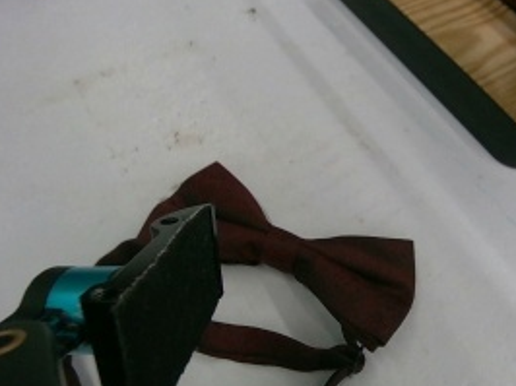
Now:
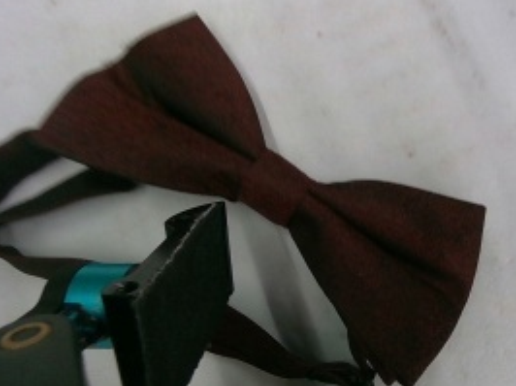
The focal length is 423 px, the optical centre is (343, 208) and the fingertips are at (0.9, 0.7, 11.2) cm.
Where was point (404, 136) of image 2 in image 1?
[355, 211]
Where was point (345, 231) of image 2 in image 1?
[328, 263]
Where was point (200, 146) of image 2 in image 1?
[234, 230]
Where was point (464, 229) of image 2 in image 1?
[401, 255]
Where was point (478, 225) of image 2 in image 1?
[410, 252]
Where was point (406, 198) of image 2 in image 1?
[361, 241]
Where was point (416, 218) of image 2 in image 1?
[369, 251]
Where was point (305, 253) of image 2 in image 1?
[305, 281]
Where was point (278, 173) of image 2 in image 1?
[282, 237]
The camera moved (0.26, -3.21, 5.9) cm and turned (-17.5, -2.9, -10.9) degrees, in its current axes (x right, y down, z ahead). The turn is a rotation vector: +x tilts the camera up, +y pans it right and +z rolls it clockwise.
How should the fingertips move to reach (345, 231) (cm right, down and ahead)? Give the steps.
Match in image 1: (328, 263)
Lens distortion: small
With the camera's turn undone = (328, 263) rotated by (17.5, 2.9, 10.9) degrees = (352, 132)
Shift in y = 132 - 231 = -99 px
Pixels from centre = 132 - 208 = -76 px
Depth = (focal length × move down - pixels from centre × move ahead) / shift = (423 × (-3.21) - (-76) × 5.9) / (-99) = (-1357.83 - (-448.4)) / (-99) = -909.43 / (-99) = 9.2 cm
Right of the camera = (x - centre x) × depth / focal length = (345 - 343) × 9.2 / 423 = 0.0 cm
Down from the camera = (y - centre y) × depth / focal length = (231 - 208) × 9.2 / 423 = 0.5 cm
Offset = (right, down, depth) - fingertips = (0.0, 0.5, 9.2) - (0.9, 0.7, 11.2) = (-0.9, -0.2, -2.0) cm
Would closing now pinch that exact spot? yes
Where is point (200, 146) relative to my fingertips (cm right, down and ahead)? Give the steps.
Match in image 1: (234, 230)
Lens distortion: small
With the camera's turn undone = (234, 230) rotated by (17.5, 2.9, 10.9) degrees = (263, 80)
Shift in y = 80 - 146 = -66 px
Pixels from centre = 80 - 208 = -128 px
Depth = (focal length × move down - pixels from centre × move ahead) / shift = (423 × (-3.21) - (-128) × 5.9) / (-66) = (-1357.83 - (-755.2)) / (-66) = -602.63 / (-66) = 9.1 cm
Right of the camera = (x - centre x) × depth / focal length = (200 - 343) × 9.1 / 423 = -3.1 cm
Down from the camera = (y - centre y) × depth / focal length = (146 - 208) × 9.1 / 423 = -1.3 cm
Offset = (right, down, depth) - fingertips = (-3.1, -1.3, 9.1) - (0.9, 0.7, 11.2) = (-4.0, -2.0, -2.1) cm
Would closing now pinch that exact spot? no
